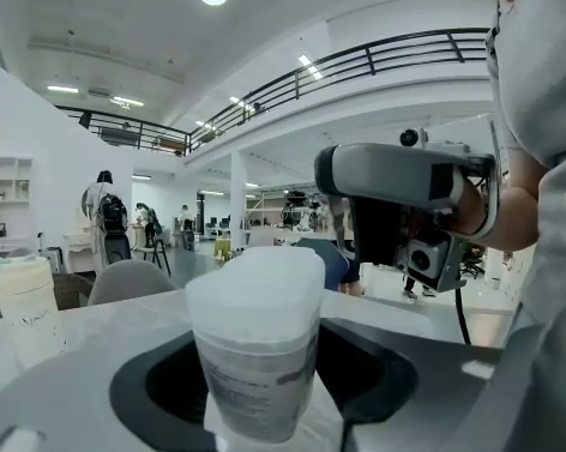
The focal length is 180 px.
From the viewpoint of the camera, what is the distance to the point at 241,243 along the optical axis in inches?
138.94

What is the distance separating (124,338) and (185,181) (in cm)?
622.9

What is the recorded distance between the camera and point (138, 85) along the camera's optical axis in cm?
427.2

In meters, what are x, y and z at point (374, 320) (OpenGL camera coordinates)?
(0.232, -0.233, -0.399)

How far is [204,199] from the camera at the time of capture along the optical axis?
19.733ft

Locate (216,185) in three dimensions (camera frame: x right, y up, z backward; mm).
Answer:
(-2374, 1488, -6152)

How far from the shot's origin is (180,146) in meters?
4.924

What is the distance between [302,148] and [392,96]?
209.7 cm

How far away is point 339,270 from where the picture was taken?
3.993 feet

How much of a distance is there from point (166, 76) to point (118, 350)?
299.31 inches

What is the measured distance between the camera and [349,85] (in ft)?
7.064

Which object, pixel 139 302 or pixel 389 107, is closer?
pixel 139 302

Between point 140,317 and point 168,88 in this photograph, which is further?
point 168,88

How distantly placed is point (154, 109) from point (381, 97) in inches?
321.24

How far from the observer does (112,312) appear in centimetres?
31.5

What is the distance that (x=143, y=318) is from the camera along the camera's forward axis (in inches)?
12.98

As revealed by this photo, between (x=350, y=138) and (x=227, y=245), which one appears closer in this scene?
(x=350, y=138)
